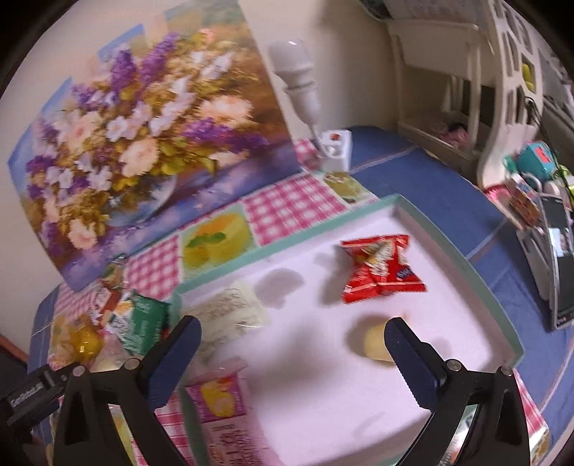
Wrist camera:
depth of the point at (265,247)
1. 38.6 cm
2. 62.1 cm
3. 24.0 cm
3.
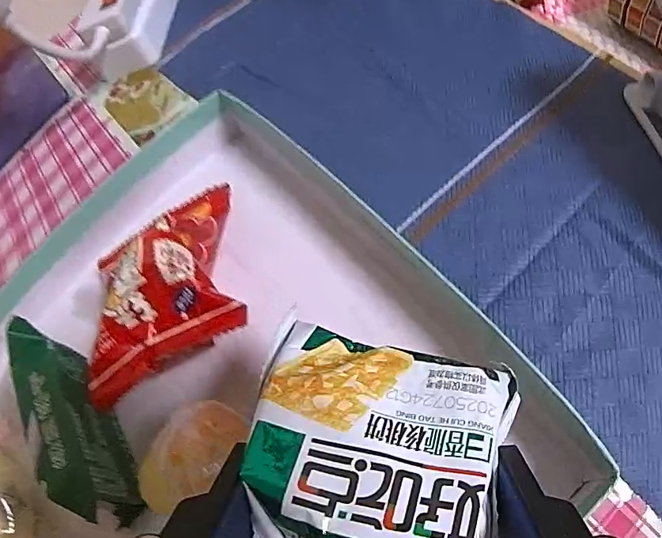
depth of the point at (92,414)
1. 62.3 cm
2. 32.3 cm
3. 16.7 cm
3.
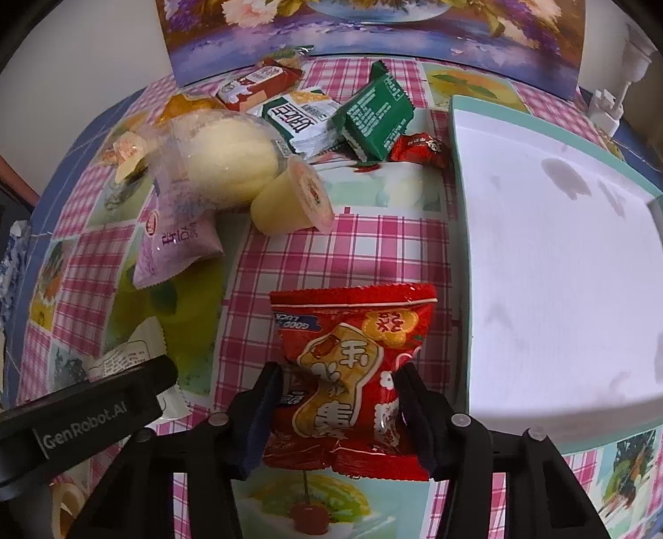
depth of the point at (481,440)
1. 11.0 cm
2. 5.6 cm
2.
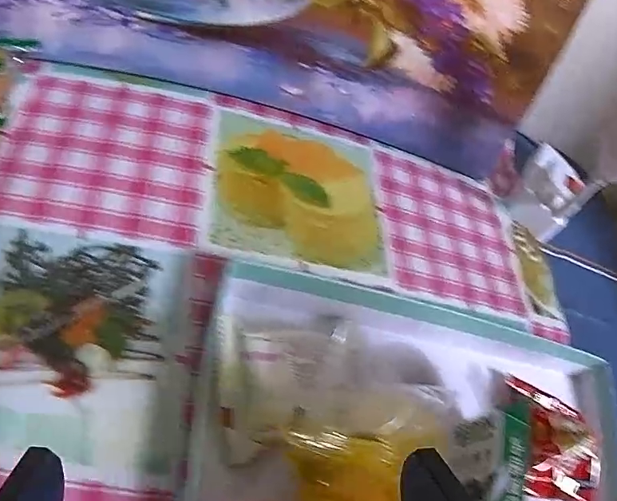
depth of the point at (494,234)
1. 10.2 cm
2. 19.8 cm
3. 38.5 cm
3.
